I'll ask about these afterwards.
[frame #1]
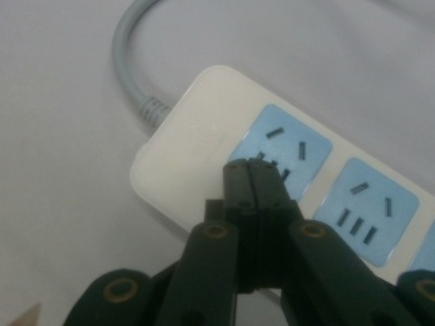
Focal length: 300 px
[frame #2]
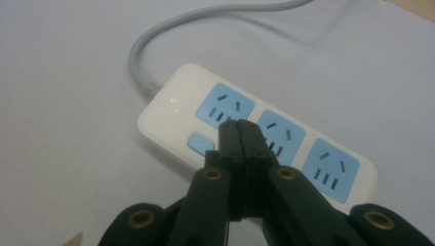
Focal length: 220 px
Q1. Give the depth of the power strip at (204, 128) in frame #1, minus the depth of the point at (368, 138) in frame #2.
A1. -2.7 inches

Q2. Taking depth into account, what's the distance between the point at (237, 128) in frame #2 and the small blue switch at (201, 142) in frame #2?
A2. about 1.9 inches

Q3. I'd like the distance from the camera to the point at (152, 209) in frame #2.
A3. about 2.4 inches

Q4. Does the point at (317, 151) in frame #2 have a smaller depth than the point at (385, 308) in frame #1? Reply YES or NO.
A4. NO

